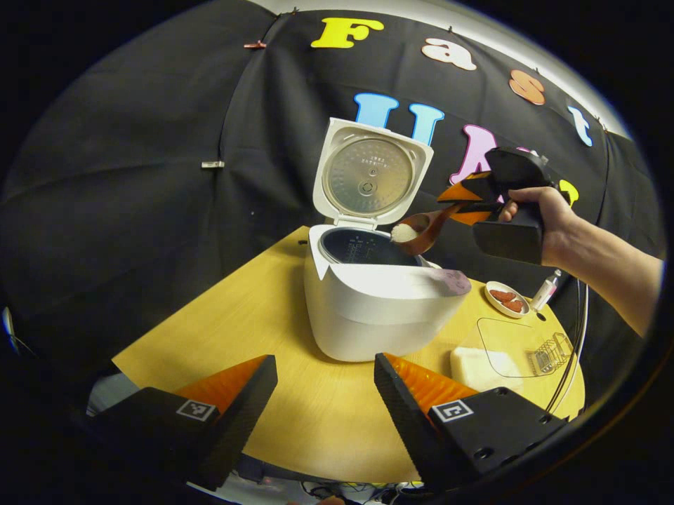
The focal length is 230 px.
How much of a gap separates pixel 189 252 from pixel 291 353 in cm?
72.1

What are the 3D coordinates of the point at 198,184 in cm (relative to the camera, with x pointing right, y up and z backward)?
(-51.9, 29.7, -69.7)

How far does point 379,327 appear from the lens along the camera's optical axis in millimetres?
273

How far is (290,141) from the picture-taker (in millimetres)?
746

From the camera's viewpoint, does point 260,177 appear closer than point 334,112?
No

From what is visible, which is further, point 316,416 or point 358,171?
point 358,171

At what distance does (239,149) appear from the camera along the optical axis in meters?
0.74

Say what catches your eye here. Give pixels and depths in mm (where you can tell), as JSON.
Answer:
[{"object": "white rice cooker", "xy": [375, 308], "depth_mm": 255}, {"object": "small bottle", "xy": [543, 289]}, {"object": "wooden table", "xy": [237, 322], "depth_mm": 355}, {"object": "wooden spoon", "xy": [424, 227]}, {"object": "wire chopstick holder", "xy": [548, 356]}]

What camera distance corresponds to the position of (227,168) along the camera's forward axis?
2.509ft

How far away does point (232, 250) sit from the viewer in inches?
36.00

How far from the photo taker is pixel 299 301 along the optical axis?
45.0 centimetres

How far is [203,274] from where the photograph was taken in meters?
0.88

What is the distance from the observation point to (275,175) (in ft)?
2.66

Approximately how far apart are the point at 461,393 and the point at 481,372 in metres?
0.33

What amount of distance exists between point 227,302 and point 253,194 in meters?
0.60

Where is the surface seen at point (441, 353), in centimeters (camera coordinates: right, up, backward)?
(21.5, -22.8, -37.7)

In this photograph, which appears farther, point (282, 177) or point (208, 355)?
point (282, 177)

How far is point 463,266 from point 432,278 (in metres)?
0.64
